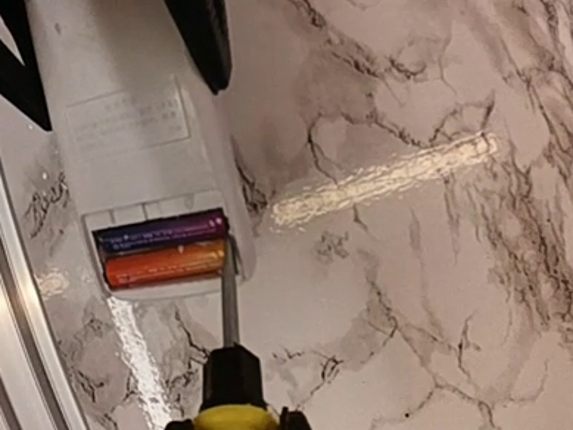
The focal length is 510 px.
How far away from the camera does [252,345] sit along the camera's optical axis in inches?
9.51

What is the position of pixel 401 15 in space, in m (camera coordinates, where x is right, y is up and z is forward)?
(0.061, 0.100, 0.243)

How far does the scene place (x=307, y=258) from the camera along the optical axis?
242 millimetres

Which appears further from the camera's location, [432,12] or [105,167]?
[432,12]

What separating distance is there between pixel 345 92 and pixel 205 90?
0.117 metres

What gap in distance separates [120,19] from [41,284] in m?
0.157

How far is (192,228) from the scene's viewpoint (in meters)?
0.152

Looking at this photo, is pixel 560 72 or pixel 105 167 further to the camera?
pixel 560 72

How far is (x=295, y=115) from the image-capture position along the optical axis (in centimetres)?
24.0

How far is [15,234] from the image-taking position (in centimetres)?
23.2

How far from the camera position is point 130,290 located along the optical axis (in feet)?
0.530

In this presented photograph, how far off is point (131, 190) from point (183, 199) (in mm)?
16

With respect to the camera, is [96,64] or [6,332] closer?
[96,64]

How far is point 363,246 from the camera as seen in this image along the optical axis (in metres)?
0.244

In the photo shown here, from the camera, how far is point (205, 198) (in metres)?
0.147

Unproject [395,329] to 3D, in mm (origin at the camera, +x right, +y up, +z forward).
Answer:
(55, -57, 246)

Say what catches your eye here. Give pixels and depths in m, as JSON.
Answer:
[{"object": "orange battery", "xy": [165, 264], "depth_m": 0.157}]

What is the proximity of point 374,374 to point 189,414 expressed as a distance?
0.095 meters
